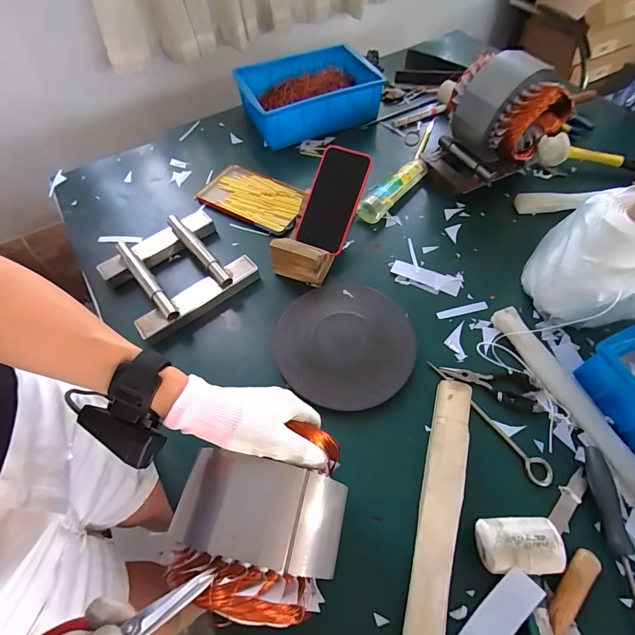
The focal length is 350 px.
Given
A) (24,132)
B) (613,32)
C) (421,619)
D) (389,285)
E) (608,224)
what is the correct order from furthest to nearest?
(613,32)
(24,132)
(389,285)
(608,224)
(421,619)

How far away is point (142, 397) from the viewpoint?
27.2 cm

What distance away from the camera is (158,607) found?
246 mm

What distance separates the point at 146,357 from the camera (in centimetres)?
28.7

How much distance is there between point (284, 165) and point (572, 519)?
745mm

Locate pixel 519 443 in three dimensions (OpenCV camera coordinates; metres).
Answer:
(0.246, 0.153, 0.427)

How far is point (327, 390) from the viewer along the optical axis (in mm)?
455

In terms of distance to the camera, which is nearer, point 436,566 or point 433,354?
point 436,566

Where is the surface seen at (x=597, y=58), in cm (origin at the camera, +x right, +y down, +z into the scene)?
(119.0, -110.2, 148.7)

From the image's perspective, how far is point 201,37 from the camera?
0.866m

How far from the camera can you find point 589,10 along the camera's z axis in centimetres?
137.4

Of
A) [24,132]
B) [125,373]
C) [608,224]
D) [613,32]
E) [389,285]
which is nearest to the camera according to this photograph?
[125,373]

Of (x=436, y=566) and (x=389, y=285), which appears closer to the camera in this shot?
(x=436, y=566)

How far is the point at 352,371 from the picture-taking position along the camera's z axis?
470 mm

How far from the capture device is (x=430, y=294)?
547 millimetres

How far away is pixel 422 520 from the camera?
362 millimetres

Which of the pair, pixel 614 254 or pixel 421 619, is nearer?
pixel 421 619

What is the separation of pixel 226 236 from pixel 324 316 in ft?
0.824

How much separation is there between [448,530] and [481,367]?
0.704 ft

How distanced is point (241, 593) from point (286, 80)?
0.872m

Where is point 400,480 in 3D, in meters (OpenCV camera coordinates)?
(0.097, 0.191, 0.409)

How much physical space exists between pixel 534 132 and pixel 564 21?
4.146 ft

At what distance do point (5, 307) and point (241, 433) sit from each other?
0.200 m
